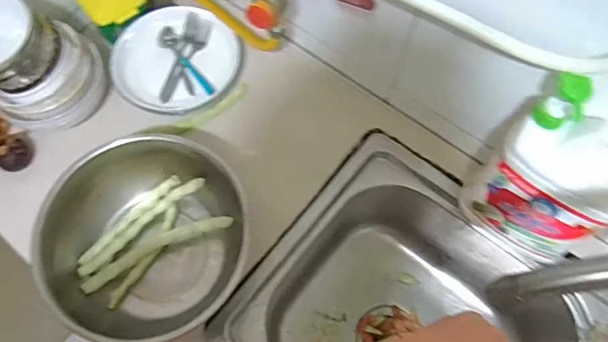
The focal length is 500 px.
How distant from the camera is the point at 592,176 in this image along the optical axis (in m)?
0.560

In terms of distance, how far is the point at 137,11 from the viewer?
800 millimetres

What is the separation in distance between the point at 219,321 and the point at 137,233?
0.172 m

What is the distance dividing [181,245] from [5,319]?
0.570 m

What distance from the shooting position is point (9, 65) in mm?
615

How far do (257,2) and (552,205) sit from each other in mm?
416

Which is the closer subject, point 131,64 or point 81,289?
point 81,289

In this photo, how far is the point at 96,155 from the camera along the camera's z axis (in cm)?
65.2

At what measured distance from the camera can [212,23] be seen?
823 mm

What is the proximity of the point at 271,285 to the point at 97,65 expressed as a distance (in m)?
0.427

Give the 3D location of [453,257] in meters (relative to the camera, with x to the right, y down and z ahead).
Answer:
(0.240, 0.141, 0.832)

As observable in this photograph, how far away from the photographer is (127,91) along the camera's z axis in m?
0.760

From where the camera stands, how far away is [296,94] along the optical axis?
2.716 feet

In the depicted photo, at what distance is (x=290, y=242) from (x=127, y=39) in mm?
428

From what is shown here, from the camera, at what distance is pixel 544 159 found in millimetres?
573

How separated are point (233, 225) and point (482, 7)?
0.416 metres

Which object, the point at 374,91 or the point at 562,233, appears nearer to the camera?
the point at 562,233

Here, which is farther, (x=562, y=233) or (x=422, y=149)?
(x=422, y=149)

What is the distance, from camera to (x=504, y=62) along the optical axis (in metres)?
0.632

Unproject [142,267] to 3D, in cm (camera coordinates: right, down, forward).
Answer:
(-22.8, 13.6, 68.4)

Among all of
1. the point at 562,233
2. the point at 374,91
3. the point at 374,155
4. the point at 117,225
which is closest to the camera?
the point at 562,233

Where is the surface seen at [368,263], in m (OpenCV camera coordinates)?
(0.122, 0.180, 0.982)

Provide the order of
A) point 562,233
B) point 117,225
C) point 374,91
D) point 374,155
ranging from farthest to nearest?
point 374,91, point 374,155, point 117,225, point 562,233
